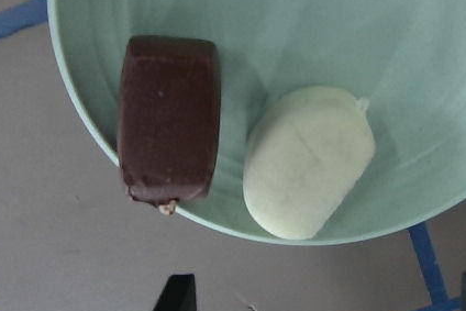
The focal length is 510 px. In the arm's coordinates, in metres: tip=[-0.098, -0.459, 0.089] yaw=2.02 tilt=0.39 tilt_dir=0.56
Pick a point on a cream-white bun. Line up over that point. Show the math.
Cream-white bun: pixel (308, 162)
Where the gripper would land: (311, 195)
Offset right in the image ≈ -0.002 m
Offset up in the image ≈ 0.014 m
Image right, in the arm's axes = (cos(yaw), sin(yaw)) = (cos(2.02), sin(2.02)) = (-0.434, 0.901)
Image up, in the arm's axes = (-sin(yaw), cos(yaw)) = (-0.901, -0.434)
Move = offset right × image right + offset up × image up = -0.002 × (-0.434, 0.901) + 0.014 × (-0.901, -0.434) = (-0.012, -0.008) m
New position = tip + move = (-0.098, -0.459) + (-0.012, -0.008) = (-0.110, -0.467) m
Distance to move = √((-0.012)² + (-0.008)²) = 0.014 m
Lined up already (within 0.02 m)? 0.014 < 0.02, so yes
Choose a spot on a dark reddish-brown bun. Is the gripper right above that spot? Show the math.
Dark reddish-brown bun: pixel (168, 120)
Where the gripper would land: (311, 195)
Offset right in the image ≈ -0.052 m
Offset up in the image ≈ 0.037 m
Image right, in the arm's axes = (cos(yaw), sin(yaw)) = (cos(2.02), sin(2.02)) = (-0.434, 0.901)
Image up, in the arm's axes = (-sin(yaw), cos(yaw)) = (-0.901, -0.434)
Move = offset right × image right + offset up × image up = -0.052 × (-0.434, 0.901) + 0.037 × (-0.901, -0.434) = (-0.011, -0.063) m
New position = tip + move = (-0.098, -0.459) + (-0.011, -0.063) = (-0.109, -0.522) m
Distance to move = √((-0.011)² + (-0.063)²) = 0.064 m
Lined up (within 0.02 m)? 0.064 ≥ 0.02, so no
